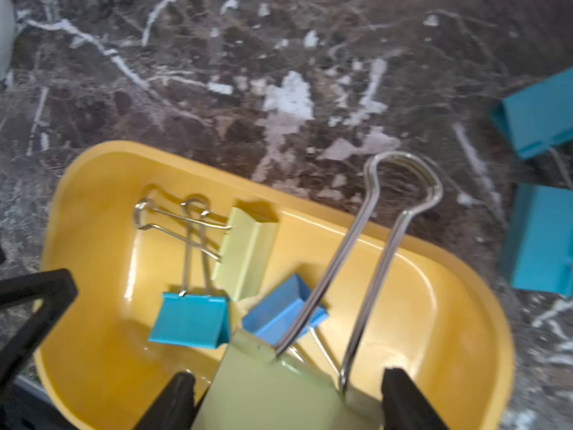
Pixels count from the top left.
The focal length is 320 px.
The camera is separated from point <54, 159> by 10.2 in.
Point <168, 21> and point <470, 205> are 9.1 in apart.
The camera sees point <168, 21> at a depth of 8.9 in.
The vector from point <407, 41> to point <54, 159> has a length of 10.8 in.
The depth of point <455, 106> is 7.5 in.
The distance from the camera to point <51, 193> exceeds that to point <407, 41> by 2.8 in.
Measured from the camera, point <470, 205> is 7.6 in away.
Point <528, 205> sits 6.7 in from the camera.
